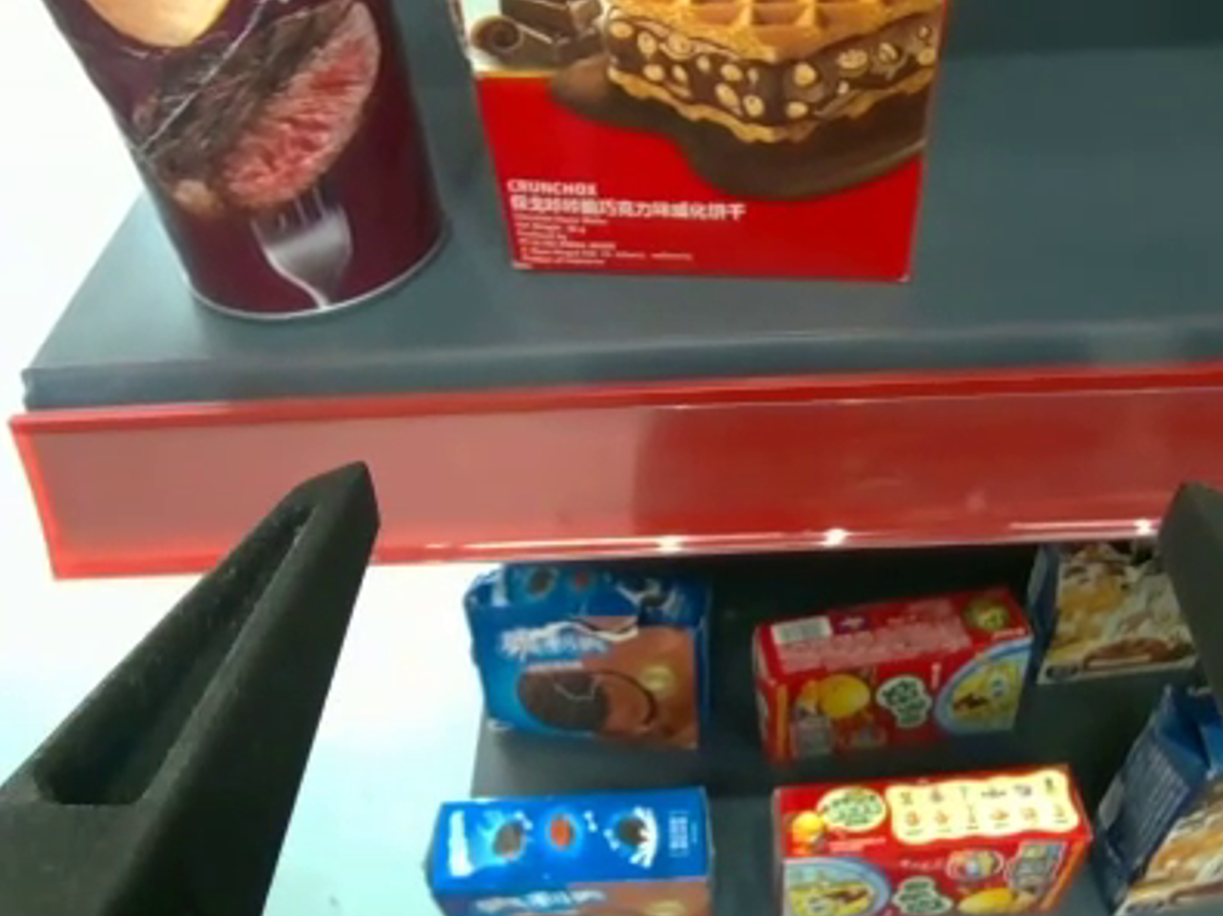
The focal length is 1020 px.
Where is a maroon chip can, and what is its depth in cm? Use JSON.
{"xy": [258, 88], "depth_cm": 19.4}
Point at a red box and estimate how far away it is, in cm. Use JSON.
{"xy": [905, 849], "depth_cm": 46.2}
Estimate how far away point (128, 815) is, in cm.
7.7
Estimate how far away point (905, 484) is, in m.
0.22
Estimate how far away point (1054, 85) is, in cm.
29.0
